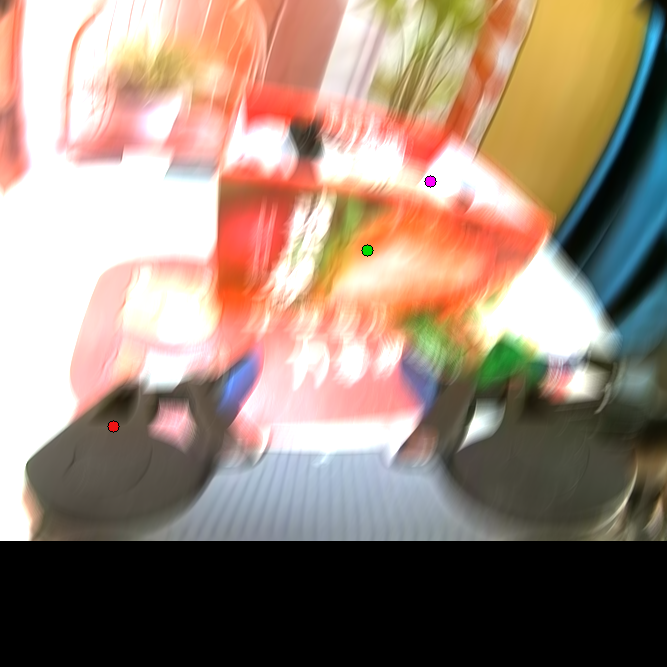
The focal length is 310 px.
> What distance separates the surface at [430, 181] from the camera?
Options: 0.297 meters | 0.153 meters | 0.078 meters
0.297 meters
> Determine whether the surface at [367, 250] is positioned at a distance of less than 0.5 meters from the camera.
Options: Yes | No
Yes
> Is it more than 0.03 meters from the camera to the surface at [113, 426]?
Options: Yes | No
Yes
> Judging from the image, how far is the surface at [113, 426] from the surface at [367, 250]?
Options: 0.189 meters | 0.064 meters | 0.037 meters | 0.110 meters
0.189 meters
